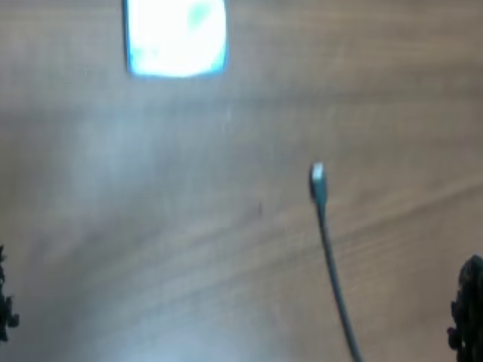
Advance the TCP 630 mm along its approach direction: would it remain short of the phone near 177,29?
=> nope
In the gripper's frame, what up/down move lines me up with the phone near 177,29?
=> 29 mm down
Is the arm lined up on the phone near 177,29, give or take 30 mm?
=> nope
